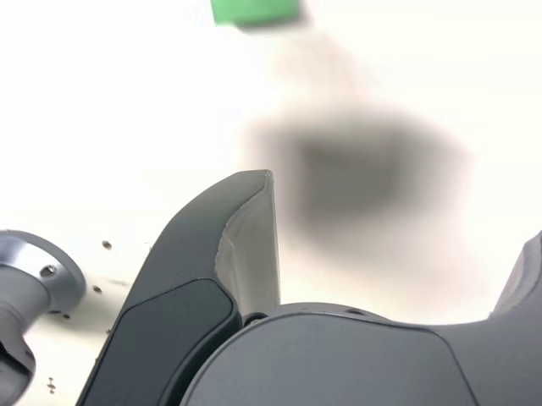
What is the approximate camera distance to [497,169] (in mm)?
224

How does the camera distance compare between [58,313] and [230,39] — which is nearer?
[230,39]

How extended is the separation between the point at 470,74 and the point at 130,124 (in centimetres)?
22.3

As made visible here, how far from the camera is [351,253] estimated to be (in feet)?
0.907

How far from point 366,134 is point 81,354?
16.63 inches

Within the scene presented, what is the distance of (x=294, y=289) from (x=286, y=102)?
0.172 meters

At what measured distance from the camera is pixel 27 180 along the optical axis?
0.273 metres

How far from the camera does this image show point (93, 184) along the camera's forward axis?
268 mm

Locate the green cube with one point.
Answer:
(254, 10)

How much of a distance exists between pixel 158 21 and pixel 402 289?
0.918 ft

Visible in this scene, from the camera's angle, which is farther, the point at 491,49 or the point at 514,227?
the point at 514,227

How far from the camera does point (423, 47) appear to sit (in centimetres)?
19.0

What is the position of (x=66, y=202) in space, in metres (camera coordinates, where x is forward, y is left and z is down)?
(0.281, 0.173, -0.001)

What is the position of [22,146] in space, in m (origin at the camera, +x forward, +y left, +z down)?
(0.255, 0.192, -0.044)

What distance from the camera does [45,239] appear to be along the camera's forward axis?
307 mm

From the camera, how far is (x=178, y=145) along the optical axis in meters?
0.240

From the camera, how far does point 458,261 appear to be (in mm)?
269

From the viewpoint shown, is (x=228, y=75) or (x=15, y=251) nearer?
(x=228, y=75)
